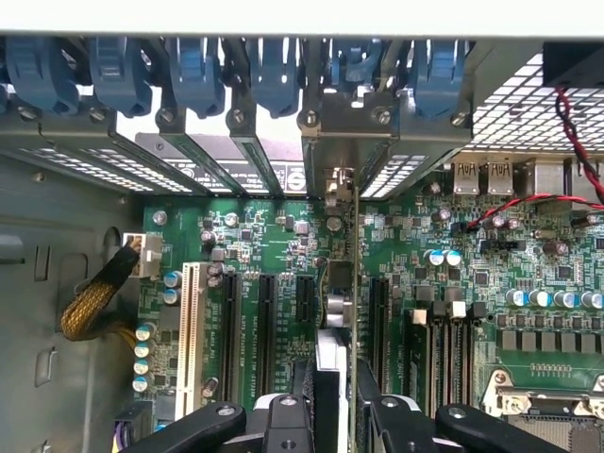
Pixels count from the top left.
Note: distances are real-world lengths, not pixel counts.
Distance from point [48, 315] to point [343, 24]?
Roughly 16.0 centimeters
Distance from point [564, 121] to point [263, 311]?
Roughly 16.1 centimeters
Distance from point [342, 163] to point [270, 54]?
Roughly 5.0 centimeters
how about point [343, 24], is it farther than 4 centimeters from the camera
Yes or no?
Yes
What's the camera depth reading for point [270, 54]?
Roughly 8.8 centimeters
Estimate how far from the lens point [490, 260] is.
Roughly 20.8 centimeters
